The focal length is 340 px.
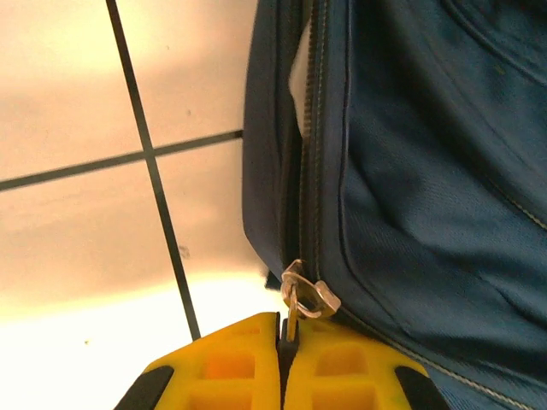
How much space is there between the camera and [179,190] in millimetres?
144

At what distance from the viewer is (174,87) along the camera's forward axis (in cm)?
14.5

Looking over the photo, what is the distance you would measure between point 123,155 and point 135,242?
0.119ft

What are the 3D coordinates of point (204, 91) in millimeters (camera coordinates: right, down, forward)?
(-29, -50, 147)

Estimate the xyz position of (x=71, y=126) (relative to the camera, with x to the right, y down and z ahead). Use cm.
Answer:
(-8.2, -3.3, 13.8)

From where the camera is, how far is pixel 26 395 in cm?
13.0

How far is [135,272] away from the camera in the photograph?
0.139 meters

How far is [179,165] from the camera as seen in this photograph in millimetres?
144

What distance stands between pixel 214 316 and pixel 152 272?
3.2cm

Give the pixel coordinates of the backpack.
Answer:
(419,171)

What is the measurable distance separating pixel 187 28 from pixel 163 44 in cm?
1.3

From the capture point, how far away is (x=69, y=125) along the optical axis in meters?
0.138

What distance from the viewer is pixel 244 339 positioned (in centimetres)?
7.4

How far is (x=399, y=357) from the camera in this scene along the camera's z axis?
0.067 meters

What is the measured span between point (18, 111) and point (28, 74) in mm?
16
